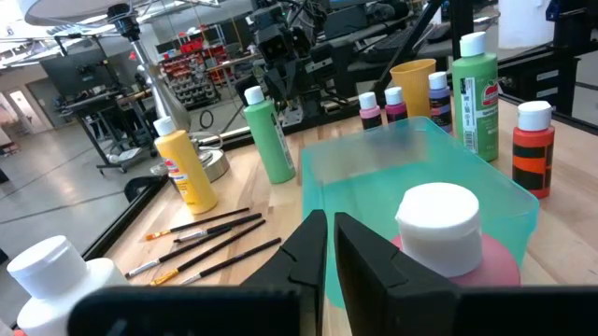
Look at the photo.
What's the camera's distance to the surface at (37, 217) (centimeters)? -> 279.3 cm
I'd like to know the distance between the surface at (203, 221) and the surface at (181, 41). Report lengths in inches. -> 171.8 in
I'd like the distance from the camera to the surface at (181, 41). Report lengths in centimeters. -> 414.1 cm
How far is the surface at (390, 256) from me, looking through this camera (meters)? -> 0.071 m
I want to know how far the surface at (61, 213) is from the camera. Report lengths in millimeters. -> 2689 mm
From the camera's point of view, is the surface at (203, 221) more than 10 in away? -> yes
